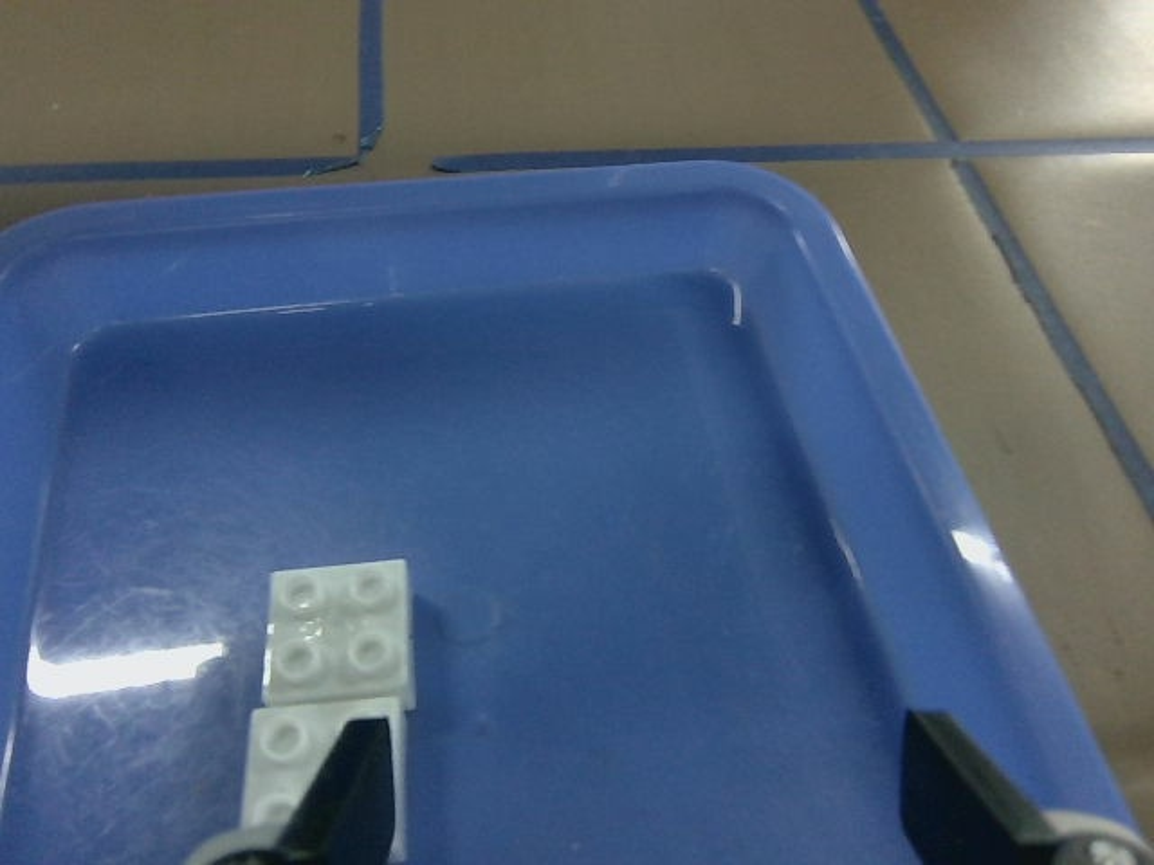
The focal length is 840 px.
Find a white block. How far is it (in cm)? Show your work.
Location: (338, 644)
Edge pixels: (267, 634), (410, 634)
Apparent size = 410 - 267 = 143 px
Real size ≈ 3.3 cm
Distance = focal length · real size / apparent size = 840 · 3.3 / 143 = 19.4 cm
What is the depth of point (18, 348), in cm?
24.1
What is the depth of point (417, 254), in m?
0.275
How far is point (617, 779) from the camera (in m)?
0.203
